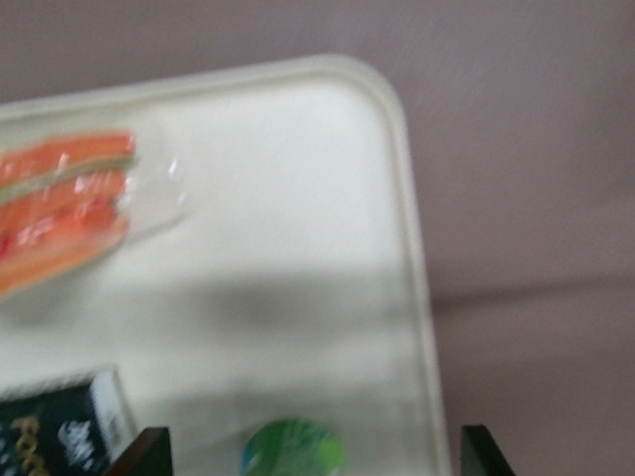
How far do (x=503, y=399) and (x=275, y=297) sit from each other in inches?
5.02

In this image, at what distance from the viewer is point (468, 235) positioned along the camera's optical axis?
0.236 m

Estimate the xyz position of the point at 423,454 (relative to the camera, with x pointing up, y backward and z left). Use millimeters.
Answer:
(-111, -245, -55)

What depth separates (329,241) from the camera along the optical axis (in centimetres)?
23.8

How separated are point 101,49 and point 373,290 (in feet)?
0.553

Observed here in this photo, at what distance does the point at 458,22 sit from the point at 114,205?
0.587 ft

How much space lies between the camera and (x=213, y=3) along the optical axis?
0.232m

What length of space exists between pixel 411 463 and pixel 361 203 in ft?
0.445

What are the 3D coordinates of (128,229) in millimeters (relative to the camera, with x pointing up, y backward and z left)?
(4, -242, 89)

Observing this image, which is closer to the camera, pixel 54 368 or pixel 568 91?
pixel 568 91

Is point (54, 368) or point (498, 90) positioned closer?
point (498, 90)

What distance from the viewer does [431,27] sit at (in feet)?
0.749

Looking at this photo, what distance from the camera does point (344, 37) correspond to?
0.231 metres

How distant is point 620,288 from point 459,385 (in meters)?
0.094

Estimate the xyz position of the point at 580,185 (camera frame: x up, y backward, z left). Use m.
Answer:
(0.026, -0.231, -0.127)

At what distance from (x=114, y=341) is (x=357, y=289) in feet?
0.401

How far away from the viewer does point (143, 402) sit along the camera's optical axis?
25.0 centimetres

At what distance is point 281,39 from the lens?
0.232 m

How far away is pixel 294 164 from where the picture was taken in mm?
236

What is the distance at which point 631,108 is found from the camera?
22.5 centimetres
